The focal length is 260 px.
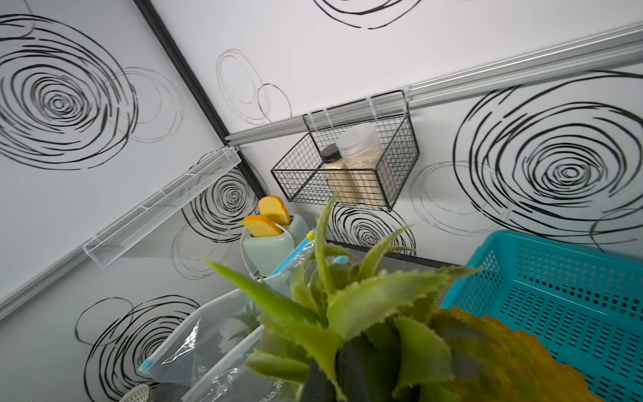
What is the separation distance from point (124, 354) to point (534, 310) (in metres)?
1.03

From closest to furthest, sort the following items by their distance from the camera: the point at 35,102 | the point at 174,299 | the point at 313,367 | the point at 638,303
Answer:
the point at 313,367 < the point at 638,303 < the point at 35,102 < the point at 174,299

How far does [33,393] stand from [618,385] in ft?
3.82

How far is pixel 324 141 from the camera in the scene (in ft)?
2.08

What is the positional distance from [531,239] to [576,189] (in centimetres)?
11.7

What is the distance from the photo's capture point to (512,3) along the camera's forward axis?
0.32m

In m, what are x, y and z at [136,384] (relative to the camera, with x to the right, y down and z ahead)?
(-0.542, 0.504, 0.781)

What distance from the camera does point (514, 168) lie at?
441mm

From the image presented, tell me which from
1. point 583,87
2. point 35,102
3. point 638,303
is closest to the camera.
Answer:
point 583,87

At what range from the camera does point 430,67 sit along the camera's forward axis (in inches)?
16.60

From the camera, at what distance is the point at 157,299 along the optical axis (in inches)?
31.97

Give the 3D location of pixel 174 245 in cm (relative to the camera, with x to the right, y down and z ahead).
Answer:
(-46.3, 13.3, 84.2)

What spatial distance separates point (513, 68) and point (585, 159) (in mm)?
181

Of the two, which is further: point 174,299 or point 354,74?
point 174,299

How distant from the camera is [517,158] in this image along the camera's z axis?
1.411 feet

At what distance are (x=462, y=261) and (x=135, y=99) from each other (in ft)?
3.21

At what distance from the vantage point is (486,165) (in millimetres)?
467

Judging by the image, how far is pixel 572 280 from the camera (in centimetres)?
44.8

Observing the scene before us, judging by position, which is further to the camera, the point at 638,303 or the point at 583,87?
the point at 638,303

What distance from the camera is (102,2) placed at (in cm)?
70.0

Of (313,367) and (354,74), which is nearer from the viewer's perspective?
(313,367)

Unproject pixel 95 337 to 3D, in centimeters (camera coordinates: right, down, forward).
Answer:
(-59.9, 34.0, 71.4)

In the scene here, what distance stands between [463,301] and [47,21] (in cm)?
108.1
